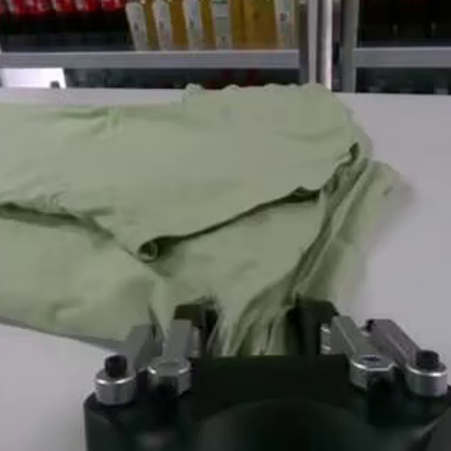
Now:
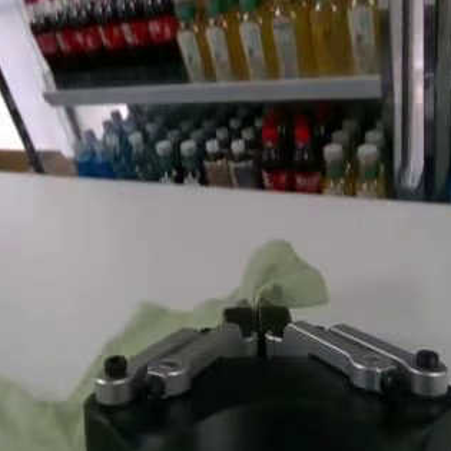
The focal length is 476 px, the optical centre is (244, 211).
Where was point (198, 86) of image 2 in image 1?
[142, 53]
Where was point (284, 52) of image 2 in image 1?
[220, 26]
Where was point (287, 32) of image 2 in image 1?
[224, 8]
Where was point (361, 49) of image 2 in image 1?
[284, 27]
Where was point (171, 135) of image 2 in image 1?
hidden
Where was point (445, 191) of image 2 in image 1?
hidden
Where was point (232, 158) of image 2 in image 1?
hidden
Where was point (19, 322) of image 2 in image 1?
[40, 154]
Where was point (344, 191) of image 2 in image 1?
hidden
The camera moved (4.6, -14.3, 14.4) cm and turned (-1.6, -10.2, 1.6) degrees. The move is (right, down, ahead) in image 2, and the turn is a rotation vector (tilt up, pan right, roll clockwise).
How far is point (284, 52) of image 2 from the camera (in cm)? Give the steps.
Match in image 1: (220, 26)
Lens distortion: small
Corrected for the turn = (220, 26) rotated by (1.6, 10.2, -1.6) degrees = (300, 9)
Disparity in y = 9 - 52 = -43 px
Pixels from centre = 9 - 211 = -202 px
Depth = (focal length * move down - pixels from centre * move ahead) / disparity = (476 * (-14.3) - (-202) * 14.4) / (-43) = (-6806.8 - (-2908.8)) / (-43) = -3898 / (-43) = 90.7 cm
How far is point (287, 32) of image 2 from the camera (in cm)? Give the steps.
Match in image 1: (224, 8)
Lens distortion: small
Corrected for the turn = (224, 8) rotated by (1.6, 10.2, -1.6) degrees = (303, -10)
Disparity in y = -10 - 32 = -42 px
Pixels from centre = -10 - 211 = -221 px
Depth = (focal length * move down - pixels from centre * move ahead) / disparity = (476 * (-14.3) - (-221) * 14.4) / (-42) = (-6806.8 - (-3182.4)) / (-42) = -3624.4 / (-42) = 86.3 cm
